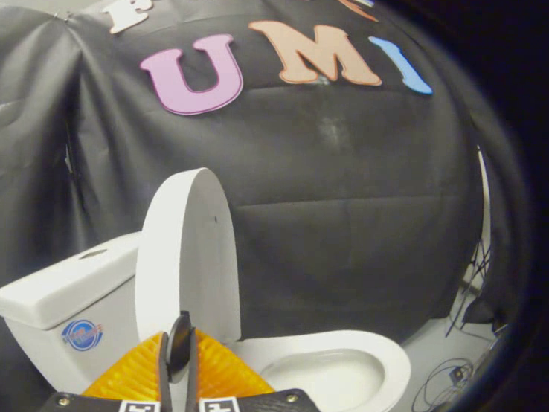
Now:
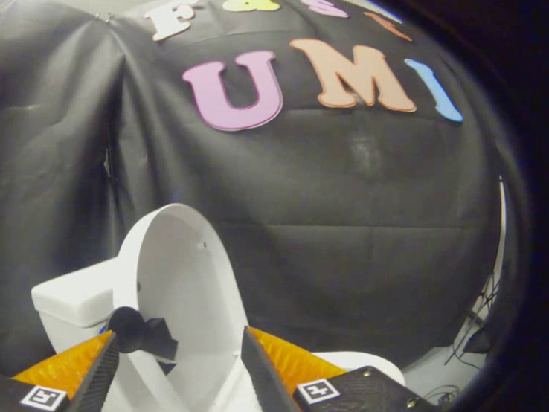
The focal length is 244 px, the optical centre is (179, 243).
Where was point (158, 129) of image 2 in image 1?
[117, 120]
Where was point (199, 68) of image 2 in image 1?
[157, 56]
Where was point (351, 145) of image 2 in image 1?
[316, 120]
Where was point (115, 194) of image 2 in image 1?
[78, 189]
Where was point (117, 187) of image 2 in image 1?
[80, 182]
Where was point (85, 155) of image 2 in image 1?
[43, 152]
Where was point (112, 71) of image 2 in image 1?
[69, 66]
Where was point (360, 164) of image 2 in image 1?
[327, 138]
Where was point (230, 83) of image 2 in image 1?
[188, 68]
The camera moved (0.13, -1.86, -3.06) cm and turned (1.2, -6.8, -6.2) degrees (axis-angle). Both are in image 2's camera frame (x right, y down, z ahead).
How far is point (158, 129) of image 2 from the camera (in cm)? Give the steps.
Match in image 1: (117, 120)
Lens distortion: too large to triangulate
Depth by eye ≈ 76.4 cm
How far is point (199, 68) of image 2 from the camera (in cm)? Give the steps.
Match in image 1: (157, 56)
Lens distortion: too large to triangulate
Depth by eye ≈ 63.9 cm
